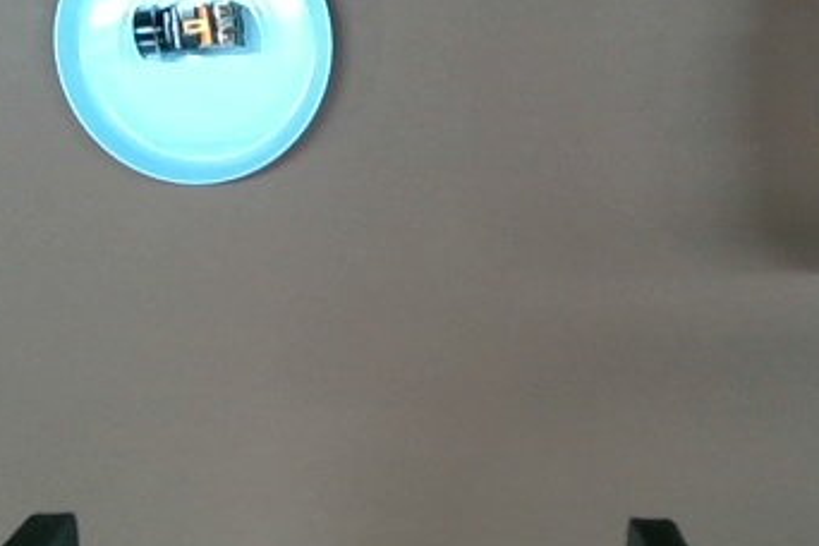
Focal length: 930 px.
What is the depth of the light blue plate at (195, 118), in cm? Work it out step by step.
Physical size: about 18.2 cm
Edges: (56, 41), (331, 41)
Size in pixels = 331 - 56 = 275 px
Depth = focal length * physical size / size in pixels = 930 * 18.2 / 275 = 61.5 cm
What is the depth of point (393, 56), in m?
0.625
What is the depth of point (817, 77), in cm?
62.2
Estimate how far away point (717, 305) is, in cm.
64.7
